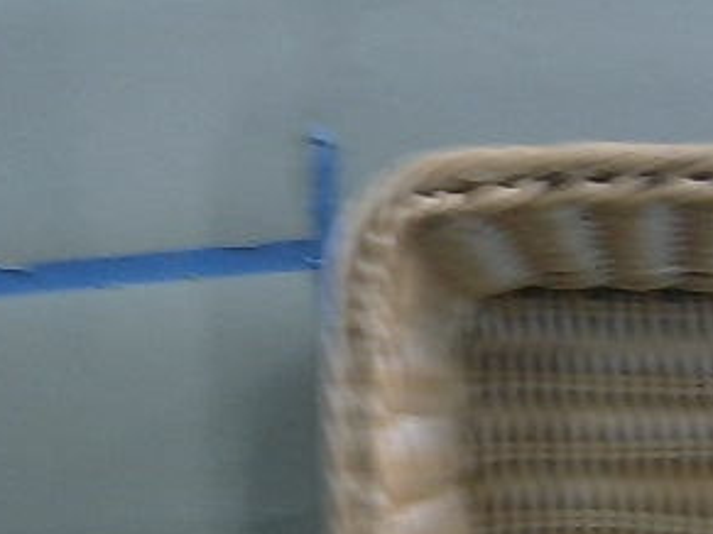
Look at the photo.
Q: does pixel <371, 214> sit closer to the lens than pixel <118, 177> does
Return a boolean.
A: True
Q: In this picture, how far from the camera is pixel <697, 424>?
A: ~35.5 centimetres.
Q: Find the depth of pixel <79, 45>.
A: ~38.2 centimetres.
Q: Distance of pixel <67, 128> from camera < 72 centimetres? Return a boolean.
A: True
